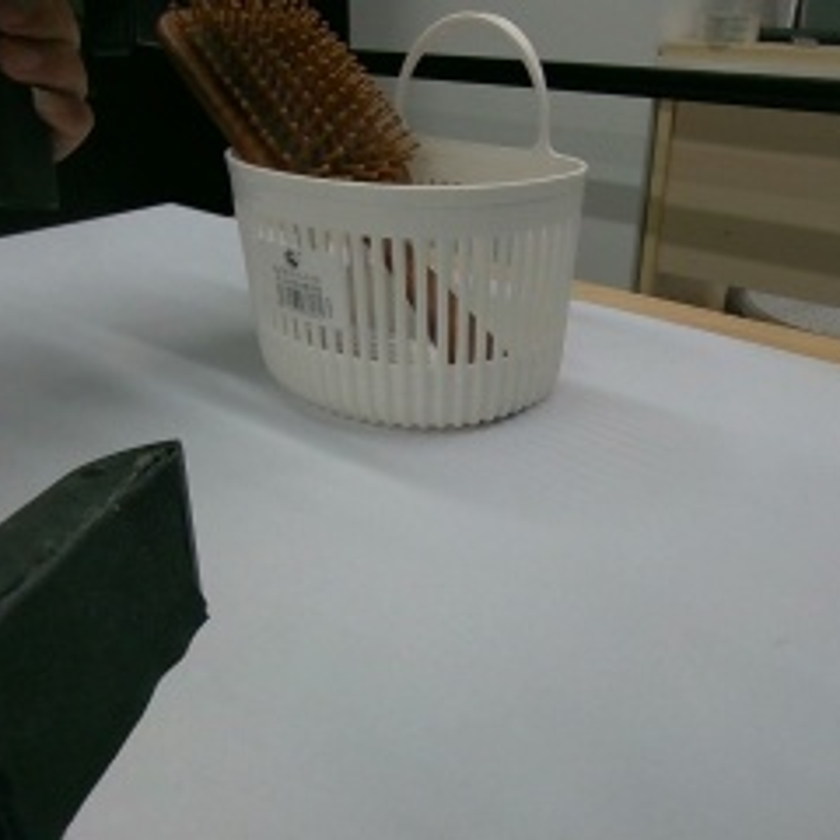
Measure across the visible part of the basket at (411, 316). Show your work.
True span ~ 13.7 cm
Edges: (246, 258), (577, 199)
Span in pixels = sqrt((577 - 246)**2 + (258 - 199)**2) = 336 px
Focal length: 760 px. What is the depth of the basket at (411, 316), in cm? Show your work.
Distance from the camera = focal length * true span / span in pixels = 760 * 13.7 / 336 = 31.0 cm
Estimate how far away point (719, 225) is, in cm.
144.2
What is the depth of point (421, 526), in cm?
25.8
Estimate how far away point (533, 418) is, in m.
0.33
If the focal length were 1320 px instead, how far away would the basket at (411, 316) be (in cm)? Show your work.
Distance from the camera = focal length * true span / span in pixels = 1320 * 13.7 / 336 = 53.8 cm
